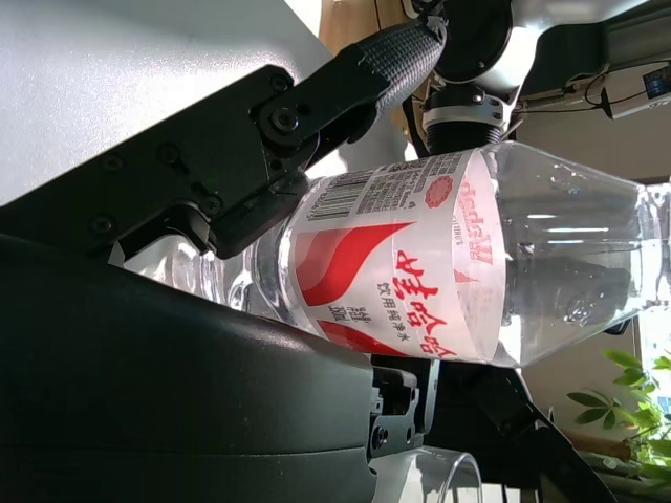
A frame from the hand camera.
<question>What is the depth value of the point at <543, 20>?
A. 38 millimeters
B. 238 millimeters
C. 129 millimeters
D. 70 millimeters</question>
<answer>B</answer>
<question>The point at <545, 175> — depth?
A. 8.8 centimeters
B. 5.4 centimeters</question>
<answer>A</answer>
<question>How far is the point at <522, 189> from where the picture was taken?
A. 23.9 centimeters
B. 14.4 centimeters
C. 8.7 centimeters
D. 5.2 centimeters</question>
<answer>C</answer>
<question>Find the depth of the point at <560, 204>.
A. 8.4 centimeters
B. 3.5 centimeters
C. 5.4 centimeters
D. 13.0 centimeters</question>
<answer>A</answer>
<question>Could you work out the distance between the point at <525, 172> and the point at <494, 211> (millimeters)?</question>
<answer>13 millimeters</answer>
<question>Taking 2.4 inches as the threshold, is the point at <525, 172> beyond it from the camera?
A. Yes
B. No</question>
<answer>A</answer>
